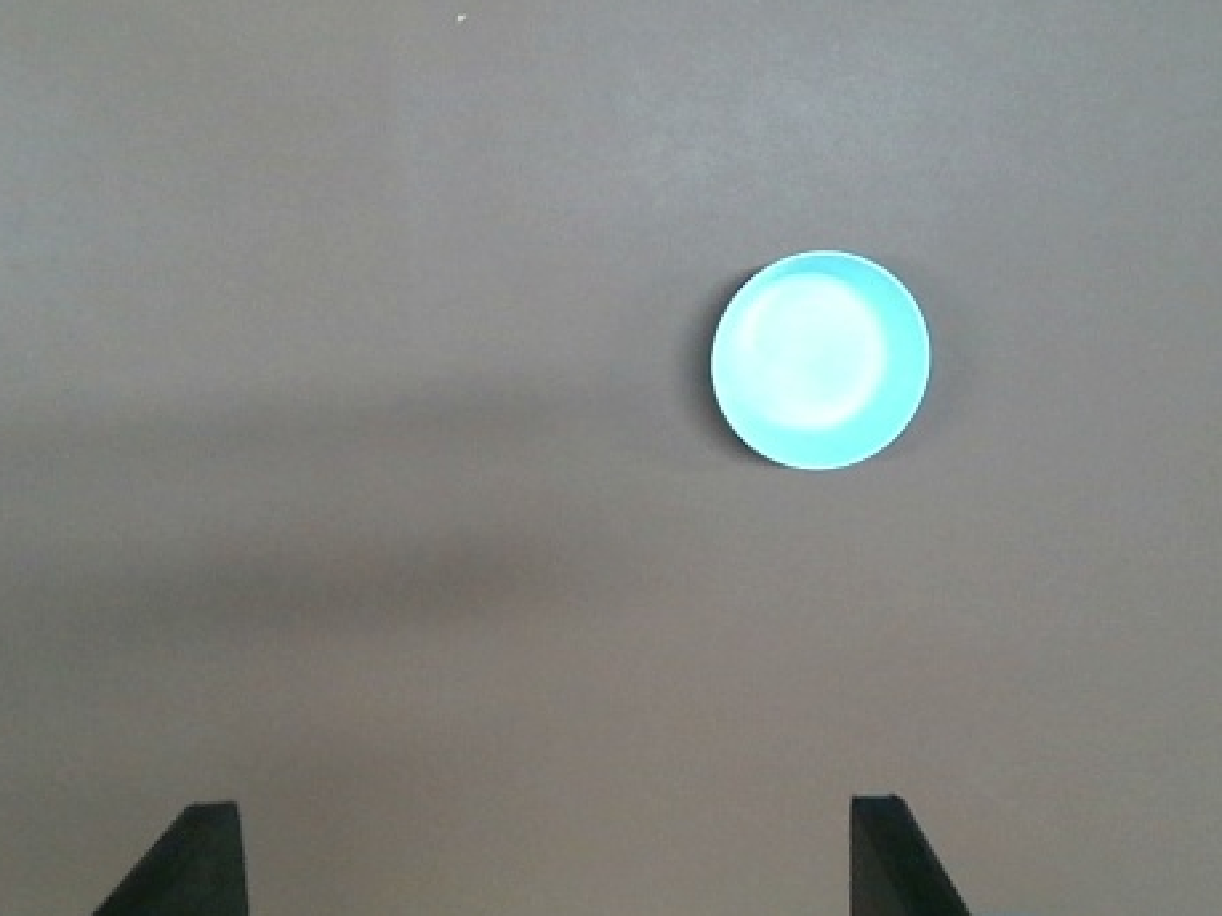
| the blue bowl @ 821,358 real width | 12.1 cm |
